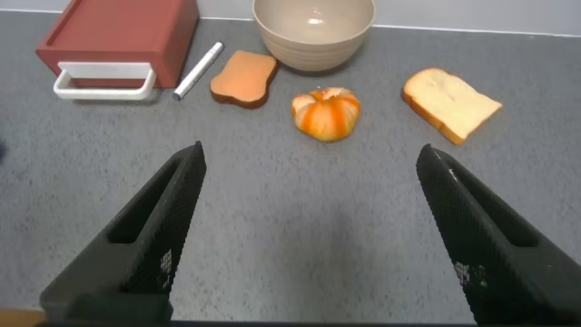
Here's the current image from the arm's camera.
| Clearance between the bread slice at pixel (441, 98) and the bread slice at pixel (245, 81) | 21.1 cm |
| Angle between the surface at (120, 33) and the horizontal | 1 deg |
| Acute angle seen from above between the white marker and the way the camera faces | 25 deg |
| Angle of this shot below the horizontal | 59 deg |
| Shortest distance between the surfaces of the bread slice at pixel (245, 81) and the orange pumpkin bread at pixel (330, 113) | 4.4 cm |
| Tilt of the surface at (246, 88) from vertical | 89 deg |
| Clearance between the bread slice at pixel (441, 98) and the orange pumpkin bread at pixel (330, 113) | 8.9 cm |
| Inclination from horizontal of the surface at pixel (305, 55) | 74 deg |
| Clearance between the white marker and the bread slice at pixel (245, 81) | 3.9 cm |
